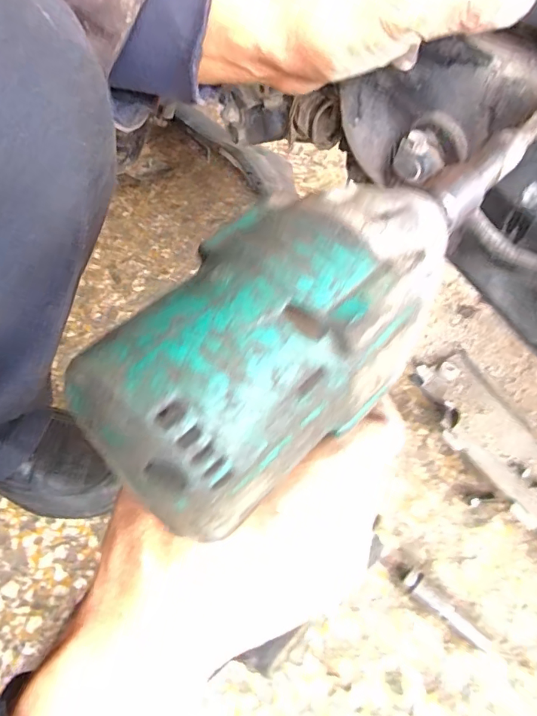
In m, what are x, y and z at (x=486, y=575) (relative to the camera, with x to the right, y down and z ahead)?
(0.196, 0.196, 0.412)

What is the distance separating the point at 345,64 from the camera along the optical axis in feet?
0.695

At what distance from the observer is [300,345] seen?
103mm

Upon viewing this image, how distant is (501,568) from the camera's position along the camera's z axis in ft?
1.362

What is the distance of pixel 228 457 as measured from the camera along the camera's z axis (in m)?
0.093

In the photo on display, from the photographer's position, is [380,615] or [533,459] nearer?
[380,615]

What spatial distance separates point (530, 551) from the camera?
42.2cm

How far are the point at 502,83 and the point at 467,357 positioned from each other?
346mm

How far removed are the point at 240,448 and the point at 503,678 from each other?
16.09 inches

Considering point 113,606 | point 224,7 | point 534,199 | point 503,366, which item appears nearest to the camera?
point 113,606

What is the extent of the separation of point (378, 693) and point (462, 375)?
33.0 cm

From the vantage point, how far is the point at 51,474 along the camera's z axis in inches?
17.08

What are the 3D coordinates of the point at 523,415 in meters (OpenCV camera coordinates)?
(0.275, 0.062, 0.493)

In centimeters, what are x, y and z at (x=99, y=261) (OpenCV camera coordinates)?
(-25.2, -14.4, 68.2)

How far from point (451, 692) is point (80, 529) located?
0.353 meters

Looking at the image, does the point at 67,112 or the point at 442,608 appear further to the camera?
the point at 442,608

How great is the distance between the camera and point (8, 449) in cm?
40.9

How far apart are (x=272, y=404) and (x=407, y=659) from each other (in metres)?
0.381

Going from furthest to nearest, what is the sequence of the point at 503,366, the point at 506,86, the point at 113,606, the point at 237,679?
the point at 503,366
the point at 237,679
the point at 506,86
the point at 113,606

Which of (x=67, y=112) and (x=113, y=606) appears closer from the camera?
(x=113, y=606)

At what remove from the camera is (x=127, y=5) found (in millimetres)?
202

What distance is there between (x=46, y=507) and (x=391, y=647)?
337mm

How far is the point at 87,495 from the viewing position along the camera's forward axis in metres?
0.435
